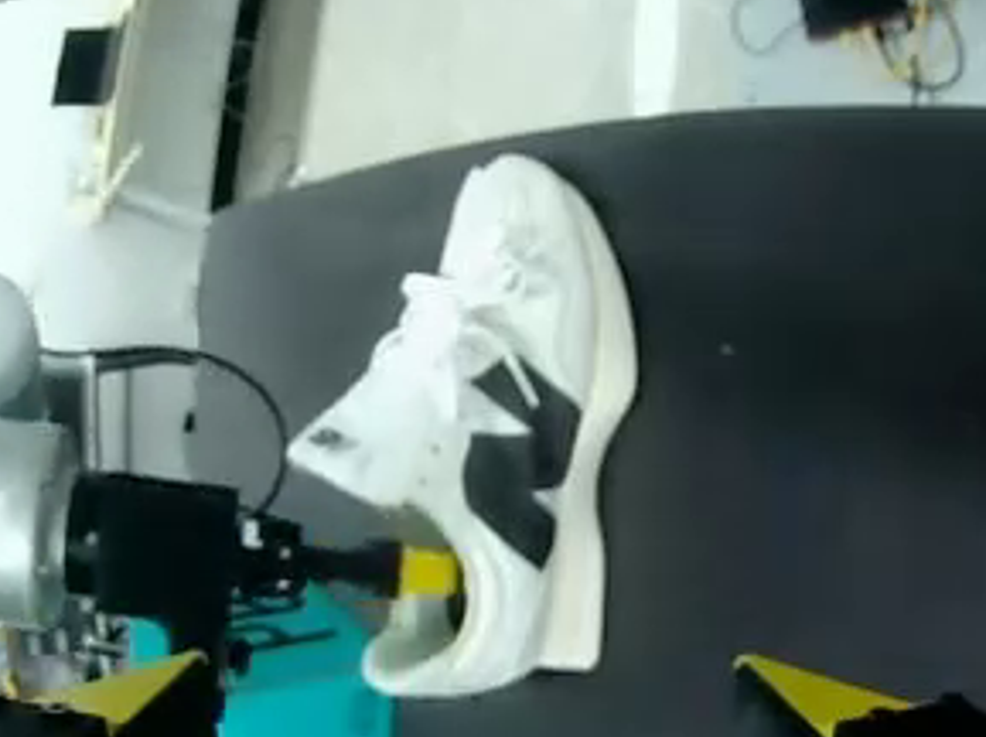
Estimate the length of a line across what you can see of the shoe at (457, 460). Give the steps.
Real span: about 28.3 cm
Edges: (425, 695), (499, 157)
Apparent span = sqrt((499 - 425)^2 + (695 - 157)^2) = 543 px
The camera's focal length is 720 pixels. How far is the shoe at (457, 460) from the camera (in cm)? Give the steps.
Distance from the camera = focal length * real span / apparent span = 720 * 28.3 / 543 = 37.5 cm
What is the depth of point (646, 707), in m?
0.35
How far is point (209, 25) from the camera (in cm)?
296.1
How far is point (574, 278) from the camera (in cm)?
34.9
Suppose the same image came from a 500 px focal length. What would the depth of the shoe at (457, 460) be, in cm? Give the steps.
Distance from the camera = focal length * real span / apparent span = 500 * 28.3 / 543 = 26.1 cm
